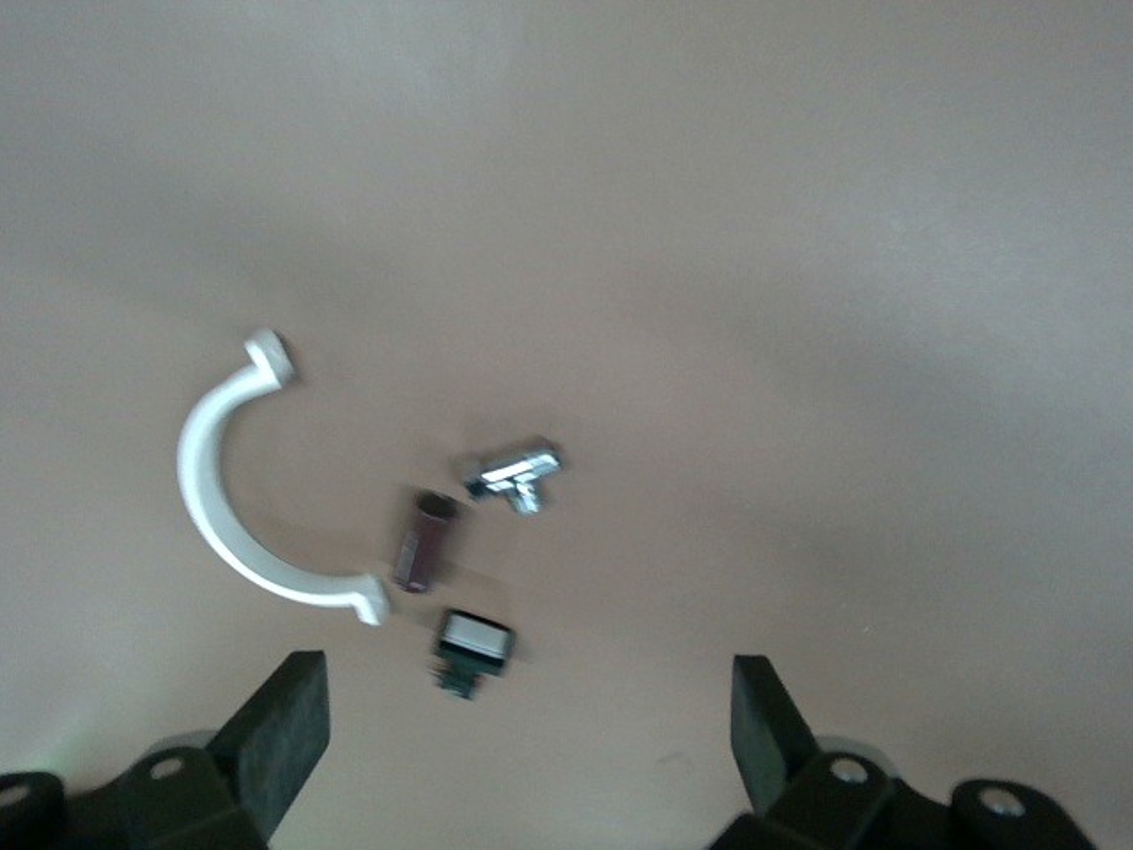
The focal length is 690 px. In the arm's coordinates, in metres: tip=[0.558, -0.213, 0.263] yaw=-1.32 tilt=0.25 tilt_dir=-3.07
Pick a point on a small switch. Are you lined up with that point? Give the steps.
Small switch: at (475, 649)
Where the gripper would land: (574, 391)
Error right in the picture ≈ -0.068 m
Error up in the picture ≈ -0.172 m
Picture right, in the arm's axes = (cos(yaw), sin(yaw)) = (cos(-1.32), sin(-1.32)) = (0.248, -0.969)
Picture up, in the arm's axes = (-sin(yaw), cos(yaw)) = (0.969, 0.248)
Move = error right · picture right + error up · picture up = -0.068 · (0.248, -0.969) + (-0.172) · (0.969, 0.248) = (-0.184, 0.023) m
Goal = tip + move = (0.558, -0.213) + (-0.184, 0.023) = (0.374, -0.190) m
Distance to move = √((-0.184)² + 0.023²) = 0.185 m
Lined up (within 0.02 m)? 0.185 ≥ 0.02, so no
